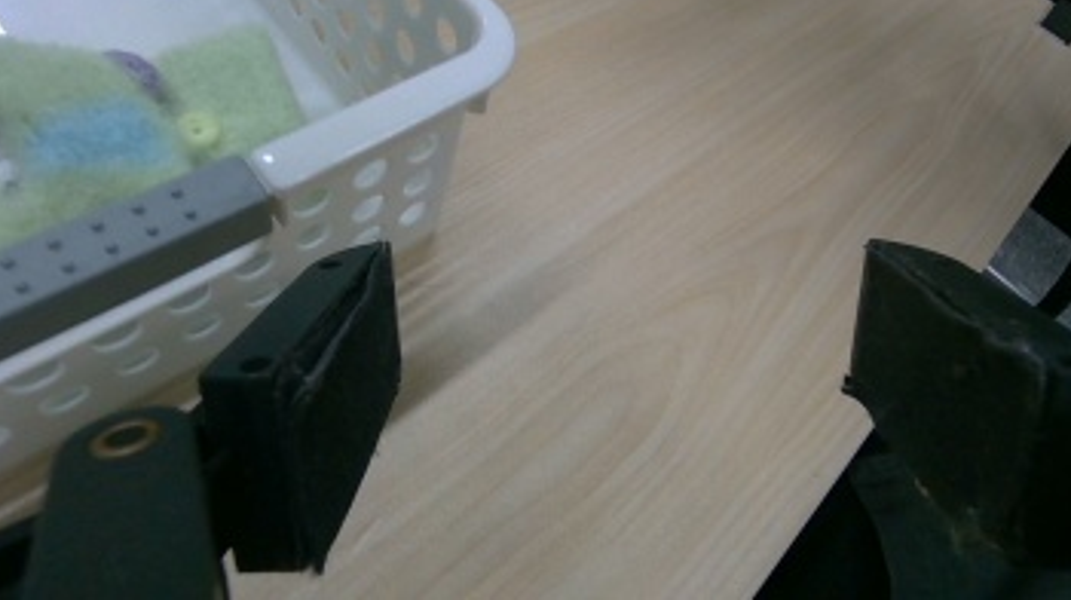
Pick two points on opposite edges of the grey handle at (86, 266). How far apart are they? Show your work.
Physical size ≈ 1.4 cm
Edges: (67, 225), (106, 308)
Size in pixels = sqrt((106 - 67)^2 + (308 - 225)^2) = 92 px
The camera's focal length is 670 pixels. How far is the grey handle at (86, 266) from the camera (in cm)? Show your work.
Depth = focal length * physical size / size in pixels = 670 * 1.4 / 92 = 10.2 cm
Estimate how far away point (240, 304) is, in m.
0.16
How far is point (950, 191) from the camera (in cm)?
29.2
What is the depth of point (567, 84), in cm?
26.5
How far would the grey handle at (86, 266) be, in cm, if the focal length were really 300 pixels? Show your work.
Depth = focal length * physical size / size in pixels = 300 * 1.4 / 92 = 4.6 cm
